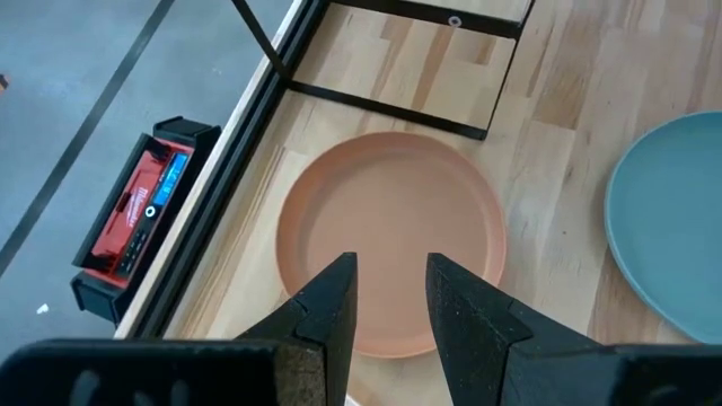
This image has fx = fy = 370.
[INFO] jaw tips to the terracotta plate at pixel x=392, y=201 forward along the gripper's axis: 20.8 cm
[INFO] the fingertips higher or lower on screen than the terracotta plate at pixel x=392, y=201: lower
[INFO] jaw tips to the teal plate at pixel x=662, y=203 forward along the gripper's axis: 17.4 cm
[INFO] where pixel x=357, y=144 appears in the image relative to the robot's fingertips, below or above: above
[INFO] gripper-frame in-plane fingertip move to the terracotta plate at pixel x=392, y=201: 1.4 cm right; 5.1 cm down
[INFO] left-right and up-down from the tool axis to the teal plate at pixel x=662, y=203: 22.6 cm right; 4.0 cm down
